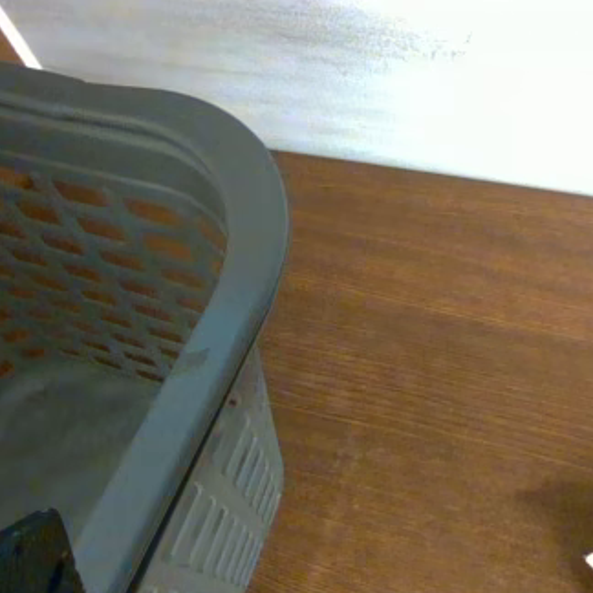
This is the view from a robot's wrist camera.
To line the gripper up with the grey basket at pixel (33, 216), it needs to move 16.9 cm to the left.
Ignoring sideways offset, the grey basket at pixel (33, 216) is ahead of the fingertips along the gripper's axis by 22.3 cm.
